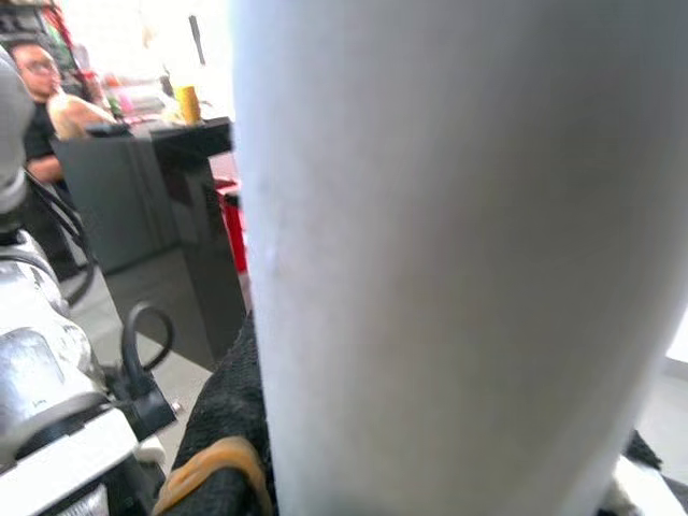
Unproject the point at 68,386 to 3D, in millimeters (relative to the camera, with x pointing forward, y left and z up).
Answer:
(199, 130, -60)

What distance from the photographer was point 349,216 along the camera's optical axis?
0.044 m

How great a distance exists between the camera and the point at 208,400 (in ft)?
0.224

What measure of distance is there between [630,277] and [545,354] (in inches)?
0.47

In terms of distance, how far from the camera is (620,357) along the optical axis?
0.050 m

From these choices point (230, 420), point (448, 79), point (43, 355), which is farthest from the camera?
point (43, 355)

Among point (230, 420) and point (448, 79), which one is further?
point (230, 420)

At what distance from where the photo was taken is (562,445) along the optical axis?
0.179ft

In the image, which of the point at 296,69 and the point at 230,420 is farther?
the point at 230,420

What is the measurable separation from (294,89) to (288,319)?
0.088 feet

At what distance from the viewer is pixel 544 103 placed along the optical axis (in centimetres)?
3.7

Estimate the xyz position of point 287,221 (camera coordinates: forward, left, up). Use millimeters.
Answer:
(49, 7, 4)

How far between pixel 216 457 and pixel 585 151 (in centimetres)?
6.0

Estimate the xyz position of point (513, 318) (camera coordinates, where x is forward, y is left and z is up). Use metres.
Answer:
(0.045, -0.017, -0.006)

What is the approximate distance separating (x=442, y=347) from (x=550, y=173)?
0.068 feet

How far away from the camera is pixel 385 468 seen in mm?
55

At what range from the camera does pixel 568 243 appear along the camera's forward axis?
42 mm

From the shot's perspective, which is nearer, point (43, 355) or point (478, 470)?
point (478, 470)

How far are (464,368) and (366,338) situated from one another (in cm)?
1.1

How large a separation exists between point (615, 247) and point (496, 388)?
0.064 feet

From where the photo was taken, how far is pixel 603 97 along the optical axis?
1.48 inches

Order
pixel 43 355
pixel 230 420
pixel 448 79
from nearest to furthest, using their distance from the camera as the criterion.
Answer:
1. pixel 448 79
2. pixel 230 420
3. pixel 43 355

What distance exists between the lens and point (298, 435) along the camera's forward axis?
60 mm
